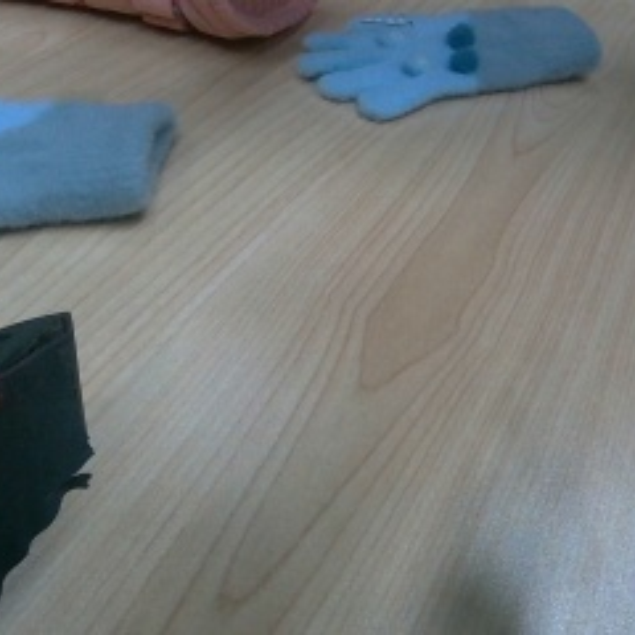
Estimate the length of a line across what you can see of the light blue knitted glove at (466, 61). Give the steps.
Real size ≈ 13.3 cm
Opposite edges: (300, 73), (598, 52)
Size in pixels = √((598 − 300)² + (73 − 52)²) = 299 px
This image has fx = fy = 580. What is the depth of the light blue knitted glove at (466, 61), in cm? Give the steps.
Distance from the camera = focal length × real size / size in pixels = 580 × 13.3 / 299 = 25.8 cm
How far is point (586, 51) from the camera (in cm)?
25.3
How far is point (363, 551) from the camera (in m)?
0.117
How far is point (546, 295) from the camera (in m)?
0.169
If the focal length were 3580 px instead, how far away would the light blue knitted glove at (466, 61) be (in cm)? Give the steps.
Distance from the camera = focal length × real size / size in pixels = 3580 × 13.3 / 299 = 159.2 cm
